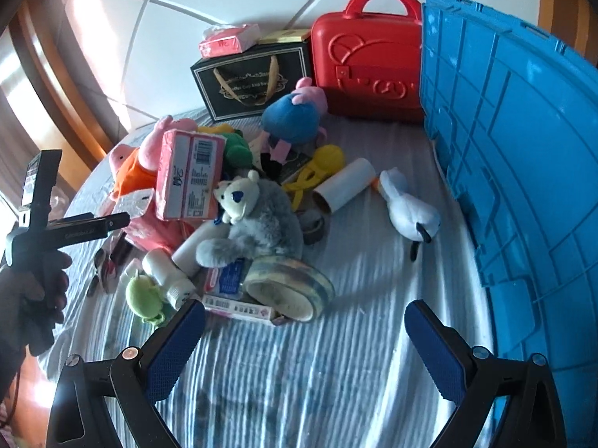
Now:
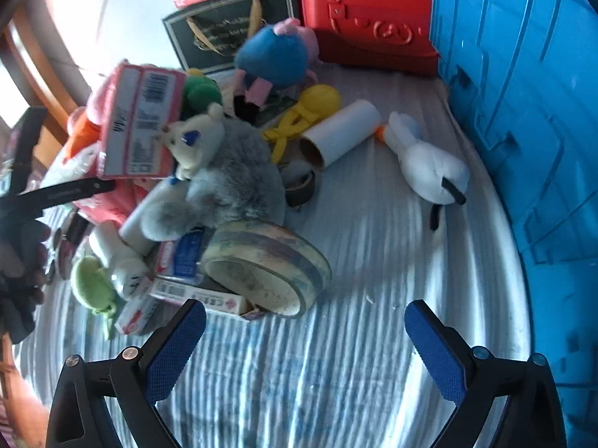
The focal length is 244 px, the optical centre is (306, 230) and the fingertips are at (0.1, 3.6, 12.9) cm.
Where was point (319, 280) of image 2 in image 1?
[326, 297]
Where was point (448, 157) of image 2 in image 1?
[423, 206]
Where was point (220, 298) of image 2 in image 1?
[256, 308]
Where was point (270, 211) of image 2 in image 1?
[293, 249]
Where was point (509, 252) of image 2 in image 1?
[475, 276]
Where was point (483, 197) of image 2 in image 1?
[458, 233]
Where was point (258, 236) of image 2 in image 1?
[284, 266]
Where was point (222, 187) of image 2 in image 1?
[259, 232]
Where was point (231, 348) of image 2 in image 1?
[261, 346]
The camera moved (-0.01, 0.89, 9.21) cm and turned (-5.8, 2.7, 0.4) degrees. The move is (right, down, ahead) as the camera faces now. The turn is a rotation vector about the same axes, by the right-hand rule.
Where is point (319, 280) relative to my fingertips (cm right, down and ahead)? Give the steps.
In image 1: (326, 297)
Lens distortion: too large to triangulate
Depth ≈ 18.0 cm
Right of the camera = (x - centre x) × depth / focal length = (319 - 306) × 18.0 / 244 = 1.0 cm
Down from the camera = (y - centre y) × depth / focal length = (280 - 230) × 18.0 / 244 = 3.7 cm
Offset = (right, down, depth) - fingertips = (1.0, 3.7, 18.0) - (0.1, 3.6, 12.9) = (0.9, 0.1, 5.1) cm
If I closed now, would that point be between the fingertips? no
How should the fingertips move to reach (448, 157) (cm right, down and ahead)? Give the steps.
In image 1: (423, 206)
Lens distortion: too large to triangulate
Depth ≈ 19.5 cm
Right of the camera ≈ 13.6 cm
Down from the camera ≈ -7.0 cm
Offset = (right, down, depth) - fingertips = (13.6, -7.0, 19.5) - (0.1, 3.6, 12.9) = (13.5, -10.6, 6.6) cm
If I closed now, would that point be between the fingertips? no
